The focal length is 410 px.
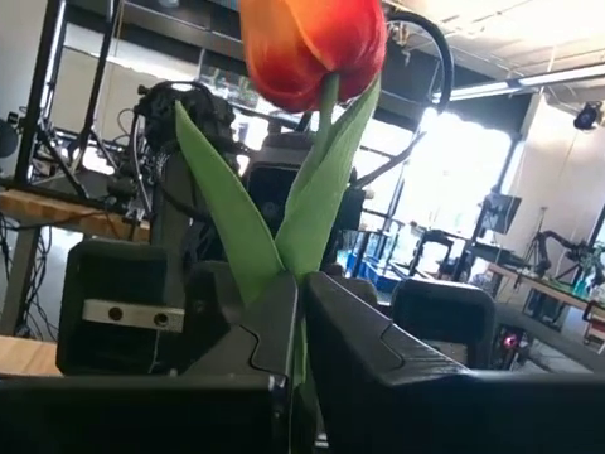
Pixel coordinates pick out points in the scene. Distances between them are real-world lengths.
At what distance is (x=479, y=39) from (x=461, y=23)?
31.5 centimetres

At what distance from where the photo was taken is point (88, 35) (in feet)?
12.421

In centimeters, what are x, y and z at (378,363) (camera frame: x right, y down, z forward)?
(1.1, 2.0, 6.3)

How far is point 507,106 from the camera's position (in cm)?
473.1

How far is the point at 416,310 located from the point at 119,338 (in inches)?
5.29

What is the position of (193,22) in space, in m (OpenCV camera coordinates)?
(-1.129, -2.119, 4.126)

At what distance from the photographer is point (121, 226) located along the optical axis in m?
1.314

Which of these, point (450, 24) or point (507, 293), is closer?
point (507, 293)

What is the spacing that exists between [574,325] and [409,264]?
167.3 cm

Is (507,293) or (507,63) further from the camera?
(507,63)

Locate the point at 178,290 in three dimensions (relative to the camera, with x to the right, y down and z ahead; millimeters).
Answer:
(-59, 30, 192)

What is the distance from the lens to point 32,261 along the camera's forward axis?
1.329 metres

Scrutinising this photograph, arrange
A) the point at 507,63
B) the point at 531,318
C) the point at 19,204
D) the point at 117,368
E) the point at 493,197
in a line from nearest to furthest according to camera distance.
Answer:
the point at 117,368, the point at 19,204, the point at 531,318, the point at 493,197, the point at 507,63

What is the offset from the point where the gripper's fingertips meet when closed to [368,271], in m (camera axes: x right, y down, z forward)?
(0.719, 0.476, 4.519)

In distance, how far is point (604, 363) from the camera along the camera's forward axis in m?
2.712

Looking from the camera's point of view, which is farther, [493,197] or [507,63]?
[507,63]

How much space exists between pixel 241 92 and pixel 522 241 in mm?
3119

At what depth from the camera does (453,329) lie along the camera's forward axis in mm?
190

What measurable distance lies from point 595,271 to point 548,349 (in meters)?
0.685

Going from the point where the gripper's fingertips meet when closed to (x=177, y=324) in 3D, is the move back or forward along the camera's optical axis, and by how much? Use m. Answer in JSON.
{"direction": "forward", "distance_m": 0.073}

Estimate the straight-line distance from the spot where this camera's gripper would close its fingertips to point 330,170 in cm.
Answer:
3.5

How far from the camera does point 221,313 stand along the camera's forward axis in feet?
0.537

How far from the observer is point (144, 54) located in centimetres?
407.8

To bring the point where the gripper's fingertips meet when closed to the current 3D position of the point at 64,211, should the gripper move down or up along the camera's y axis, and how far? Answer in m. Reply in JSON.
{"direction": "up", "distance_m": 0.069}

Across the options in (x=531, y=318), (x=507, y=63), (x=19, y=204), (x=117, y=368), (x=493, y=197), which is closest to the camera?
(x=117, y=368)

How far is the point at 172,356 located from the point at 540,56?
481.6 centimetres

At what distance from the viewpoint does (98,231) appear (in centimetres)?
130.3
